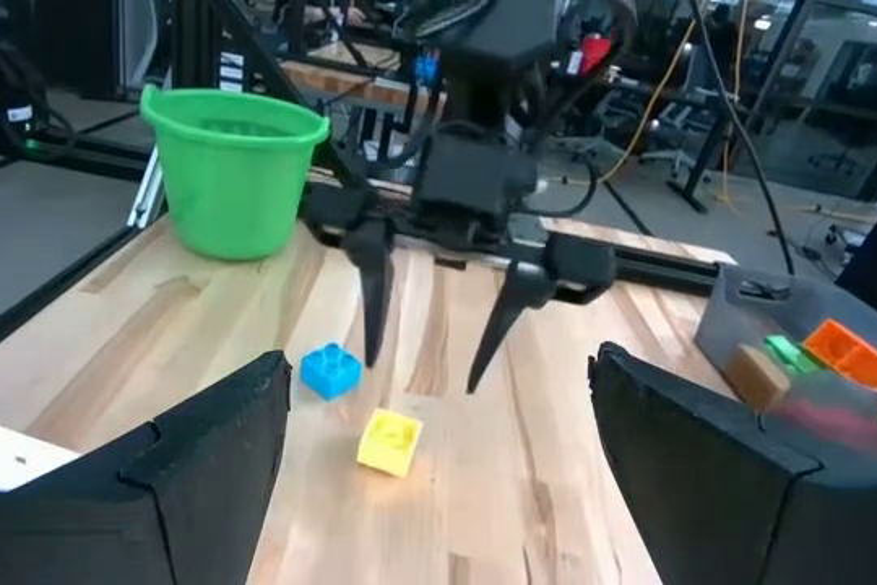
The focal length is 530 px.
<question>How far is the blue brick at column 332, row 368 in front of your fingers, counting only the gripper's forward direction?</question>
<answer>23.5 cm</answer>
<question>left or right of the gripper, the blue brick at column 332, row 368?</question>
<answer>left</answer>
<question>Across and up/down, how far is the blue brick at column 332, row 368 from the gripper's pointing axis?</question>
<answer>left: 5.9 cm and down: 12.9 cm</answer>
